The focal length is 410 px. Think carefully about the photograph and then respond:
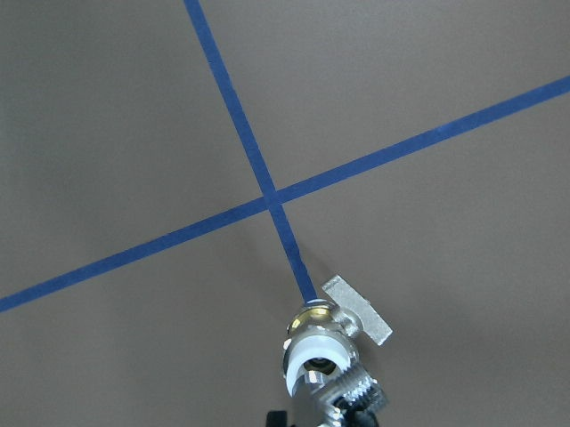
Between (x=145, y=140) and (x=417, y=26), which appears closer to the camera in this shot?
(x=417, y=26)

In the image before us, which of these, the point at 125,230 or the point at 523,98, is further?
the point at 125,230

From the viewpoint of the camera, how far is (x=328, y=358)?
0.662ft

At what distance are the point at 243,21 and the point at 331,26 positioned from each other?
0.201 ft

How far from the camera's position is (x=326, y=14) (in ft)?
0.919

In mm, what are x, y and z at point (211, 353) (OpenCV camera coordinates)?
(-54, 104, 302)

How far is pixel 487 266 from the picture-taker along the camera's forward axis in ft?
0.917

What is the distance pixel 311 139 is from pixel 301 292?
4.27 inches

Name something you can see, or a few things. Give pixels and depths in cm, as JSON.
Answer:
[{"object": "silvery pipe", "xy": [349, 389], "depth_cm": 16.1}]

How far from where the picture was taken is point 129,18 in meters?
0.294

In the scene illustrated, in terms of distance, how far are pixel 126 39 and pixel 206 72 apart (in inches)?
2.49

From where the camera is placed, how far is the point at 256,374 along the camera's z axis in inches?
11.80

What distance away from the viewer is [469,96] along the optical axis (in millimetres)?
274

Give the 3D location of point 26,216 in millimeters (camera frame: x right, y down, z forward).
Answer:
(-196, 4, 310)

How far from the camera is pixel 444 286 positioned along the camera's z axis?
28.3 centimetres

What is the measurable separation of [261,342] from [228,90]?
7.17 inches

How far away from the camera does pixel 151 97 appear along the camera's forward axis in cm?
29.5
